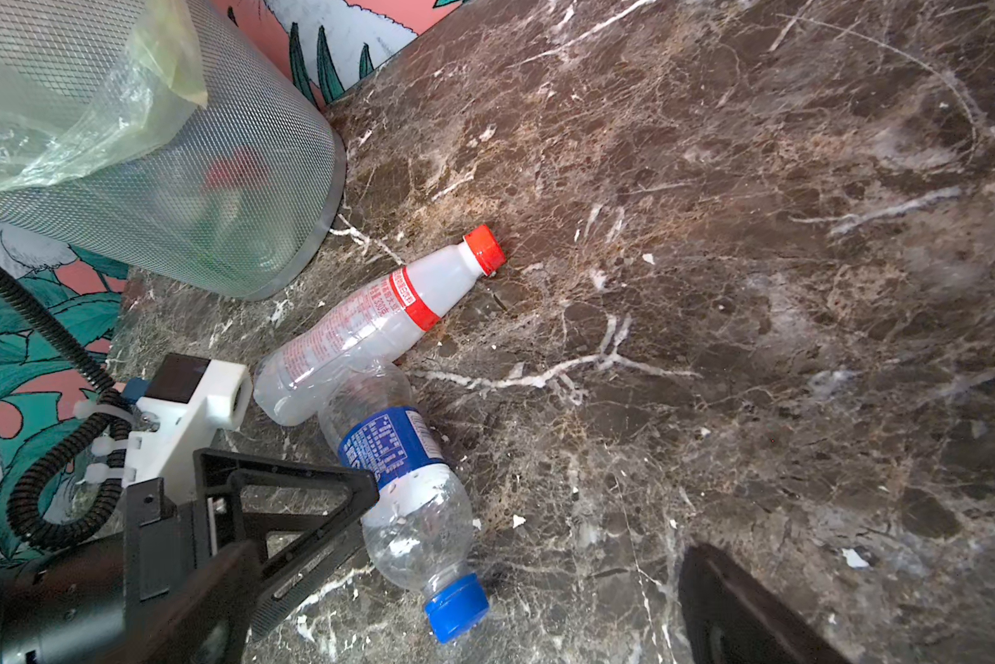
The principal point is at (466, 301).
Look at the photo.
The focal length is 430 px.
> What is the position of the milky white plastic bottle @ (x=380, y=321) expressed in the camera frame? Axes: x right, y down, z forward. Answer in cm.
(-5.8, -0.1, 29.0)
